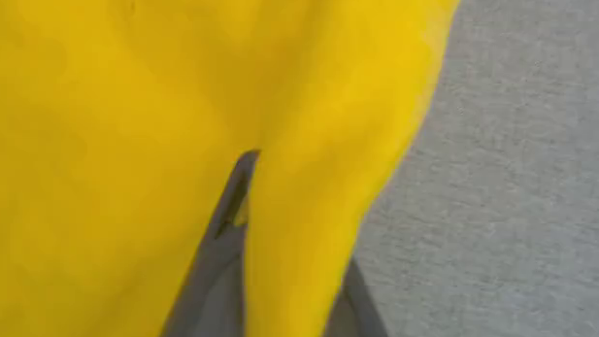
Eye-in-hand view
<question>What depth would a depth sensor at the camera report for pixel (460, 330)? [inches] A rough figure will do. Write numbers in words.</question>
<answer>six inches</answer>
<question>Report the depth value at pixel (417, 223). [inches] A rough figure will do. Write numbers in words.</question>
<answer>six inches</answer>
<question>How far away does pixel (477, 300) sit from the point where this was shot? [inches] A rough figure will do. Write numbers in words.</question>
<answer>six inches</answer>
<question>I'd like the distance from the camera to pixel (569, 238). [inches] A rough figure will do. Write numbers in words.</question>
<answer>six inches</answer>
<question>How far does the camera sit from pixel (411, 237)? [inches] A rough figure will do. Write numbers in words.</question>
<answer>six inches</answer>
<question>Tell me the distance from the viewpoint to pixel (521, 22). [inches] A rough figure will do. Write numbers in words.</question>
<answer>seven inches</answer>
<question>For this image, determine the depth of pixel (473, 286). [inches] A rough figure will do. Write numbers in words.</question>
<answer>six inches</answer>
